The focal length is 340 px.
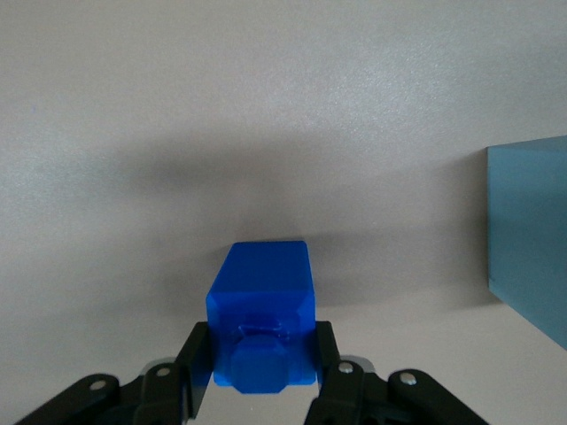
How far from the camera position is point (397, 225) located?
0.202 m

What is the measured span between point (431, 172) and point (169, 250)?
161mm

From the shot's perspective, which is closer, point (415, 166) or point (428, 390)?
point (428, 390)

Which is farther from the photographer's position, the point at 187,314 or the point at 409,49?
the point at 187,314

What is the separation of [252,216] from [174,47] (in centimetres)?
10.2

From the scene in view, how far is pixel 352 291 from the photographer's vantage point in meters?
0.210

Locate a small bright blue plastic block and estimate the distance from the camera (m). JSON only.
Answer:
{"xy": [261, 305], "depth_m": 0.135}

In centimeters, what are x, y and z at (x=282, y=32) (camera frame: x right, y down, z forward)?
(-0.3, -9.7, 18.2)

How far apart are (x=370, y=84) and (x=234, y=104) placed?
0.076 meters

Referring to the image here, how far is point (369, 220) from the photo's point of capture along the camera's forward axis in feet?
0.660

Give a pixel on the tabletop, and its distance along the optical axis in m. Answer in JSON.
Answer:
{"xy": [283, 107], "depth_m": 0.189}

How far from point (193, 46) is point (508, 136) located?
0.181 meters

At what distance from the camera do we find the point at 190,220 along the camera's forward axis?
0.202 m

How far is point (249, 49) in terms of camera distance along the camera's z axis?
183 millimetres

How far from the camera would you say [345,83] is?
0.612ft

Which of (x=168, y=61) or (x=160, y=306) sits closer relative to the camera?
(x=168, y=61)

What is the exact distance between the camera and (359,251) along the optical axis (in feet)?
0.673

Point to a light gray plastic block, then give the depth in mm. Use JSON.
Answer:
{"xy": [530, 235], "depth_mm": 160}

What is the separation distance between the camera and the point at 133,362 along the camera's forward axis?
222 millimetres

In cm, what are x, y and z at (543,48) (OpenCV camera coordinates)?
(13.7, -8.8, 18.1)
